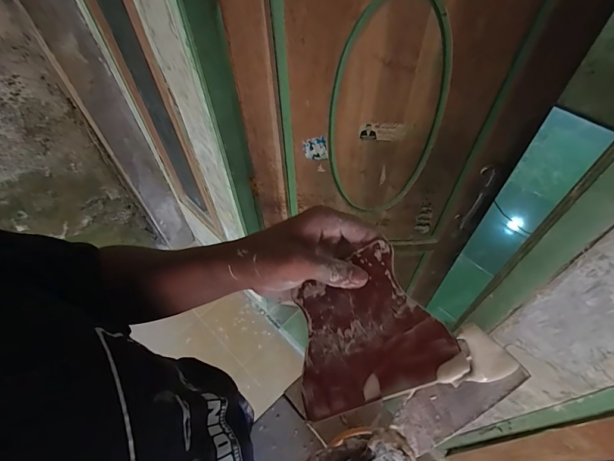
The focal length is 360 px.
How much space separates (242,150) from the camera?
1.071m

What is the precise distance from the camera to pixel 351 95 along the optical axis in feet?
2.913

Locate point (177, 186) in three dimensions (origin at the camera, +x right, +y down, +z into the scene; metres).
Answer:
(-0.617, -0.210, 1.711)

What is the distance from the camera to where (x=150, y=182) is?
1.668 metres

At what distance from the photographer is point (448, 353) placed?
0.732 feet

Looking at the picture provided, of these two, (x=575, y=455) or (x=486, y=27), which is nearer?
(x=575, y=455)

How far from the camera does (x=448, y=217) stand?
3.943 feet

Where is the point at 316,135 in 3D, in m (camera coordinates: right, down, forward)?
(0.026, -0.264, 1.000)

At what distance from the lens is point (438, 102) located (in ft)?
2.906

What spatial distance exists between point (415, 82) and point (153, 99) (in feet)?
2.823

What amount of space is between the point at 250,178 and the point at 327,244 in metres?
0.900

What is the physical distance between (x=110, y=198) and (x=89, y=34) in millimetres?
759

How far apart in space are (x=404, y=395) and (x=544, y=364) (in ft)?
1.551

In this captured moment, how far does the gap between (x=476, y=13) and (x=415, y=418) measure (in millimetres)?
787

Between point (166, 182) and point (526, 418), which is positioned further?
point (166, 182)

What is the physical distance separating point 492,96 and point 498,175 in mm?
241

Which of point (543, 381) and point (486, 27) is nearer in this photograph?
point (543, 381)

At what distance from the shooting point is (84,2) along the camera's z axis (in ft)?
3.318

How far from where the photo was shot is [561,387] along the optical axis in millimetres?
577

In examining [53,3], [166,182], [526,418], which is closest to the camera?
[526,418]

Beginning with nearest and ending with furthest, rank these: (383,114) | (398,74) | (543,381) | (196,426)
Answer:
1. (196,426)
2. (543,381)
3. (398,74)
4. (383,114)

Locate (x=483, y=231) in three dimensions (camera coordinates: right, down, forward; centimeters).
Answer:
(100.3, 0.4, 203.6)

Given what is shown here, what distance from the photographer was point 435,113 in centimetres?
90.9
